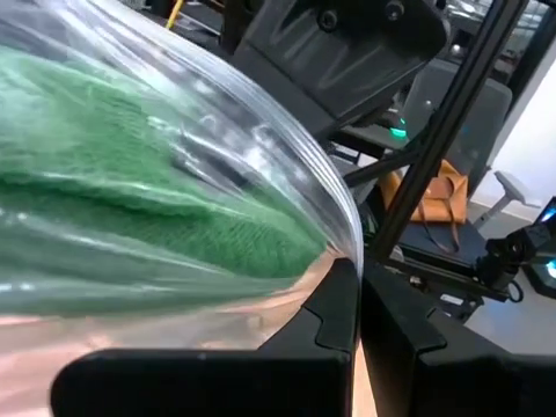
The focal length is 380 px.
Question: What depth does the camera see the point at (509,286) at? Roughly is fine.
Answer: 70 centimeters

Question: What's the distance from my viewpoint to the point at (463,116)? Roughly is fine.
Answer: 54 centimeters

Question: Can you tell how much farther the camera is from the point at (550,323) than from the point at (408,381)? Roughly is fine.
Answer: 194 centimeters

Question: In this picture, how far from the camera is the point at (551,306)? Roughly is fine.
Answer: 216 centimeters

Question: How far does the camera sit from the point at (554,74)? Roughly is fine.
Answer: 219 centimeters

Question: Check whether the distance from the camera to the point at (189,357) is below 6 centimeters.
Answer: Yes

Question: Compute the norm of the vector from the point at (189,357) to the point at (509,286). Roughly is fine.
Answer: 82 centimeters

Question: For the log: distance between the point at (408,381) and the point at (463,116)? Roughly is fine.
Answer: 57 centimeters

